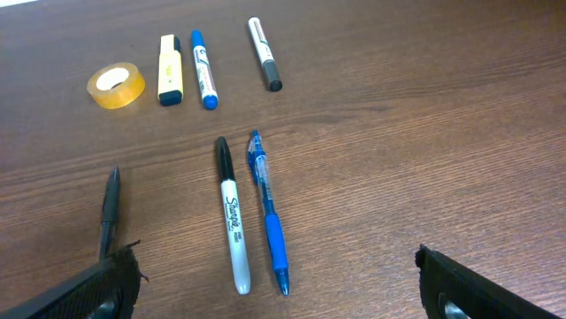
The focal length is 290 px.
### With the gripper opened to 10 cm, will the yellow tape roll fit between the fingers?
Yes.

